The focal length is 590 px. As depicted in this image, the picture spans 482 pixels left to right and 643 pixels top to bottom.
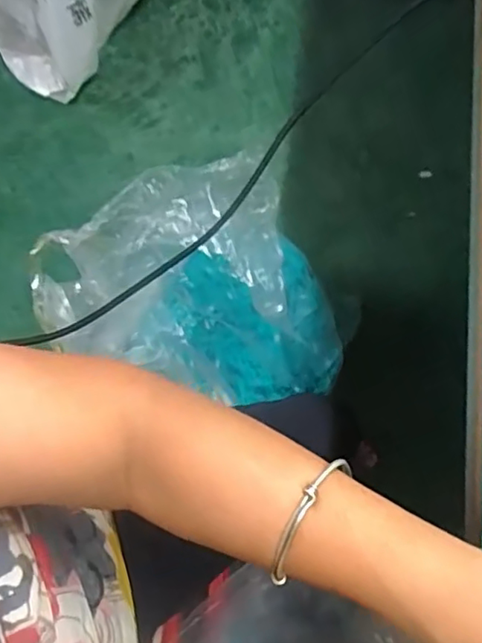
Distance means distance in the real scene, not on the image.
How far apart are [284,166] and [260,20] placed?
40.2 cm

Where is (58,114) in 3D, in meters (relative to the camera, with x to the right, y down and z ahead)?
(-0.382, -0.428, 1.324)

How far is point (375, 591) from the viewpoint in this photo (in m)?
0.25

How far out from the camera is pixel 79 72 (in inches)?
50.61

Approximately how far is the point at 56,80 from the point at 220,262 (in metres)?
0.85

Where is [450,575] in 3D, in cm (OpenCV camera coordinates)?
(9.6, 11.6, 25.4)

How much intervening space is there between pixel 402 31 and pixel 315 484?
3.584ft

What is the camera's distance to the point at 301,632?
77.5cm

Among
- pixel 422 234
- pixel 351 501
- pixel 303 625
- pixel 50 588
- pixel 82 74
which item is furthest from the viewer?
pixel 82 74

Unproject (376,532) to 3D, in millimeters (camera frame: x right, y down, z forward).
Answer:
(64, 100, 266)

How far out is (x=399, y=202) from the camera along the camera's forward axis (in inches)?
47.37

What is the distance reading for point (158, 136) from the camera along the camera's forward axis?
131.5 centimetres

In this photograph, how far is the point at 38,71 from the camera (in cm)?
132.9

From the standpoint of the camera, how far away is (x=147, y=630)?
491mm

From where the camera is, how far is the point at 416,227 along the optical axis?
118.1cm

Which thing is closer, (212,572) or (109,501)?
(109,501)

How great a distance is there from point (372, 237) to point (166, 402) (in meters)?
0.97

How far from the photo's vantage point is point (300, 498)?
0.891 feet

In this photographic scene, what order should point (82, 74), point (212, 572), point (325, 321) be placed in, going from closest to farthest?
point (212, 572), point (325, 321), point (82, 74)

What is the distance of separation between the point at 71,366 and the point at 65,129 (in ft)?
3.71

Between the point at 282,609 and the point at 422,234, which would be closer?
the point at 282,609

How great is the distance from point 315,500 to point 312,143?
1036 mm

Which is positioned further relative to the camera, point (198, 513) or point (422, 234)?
point (422, 234)
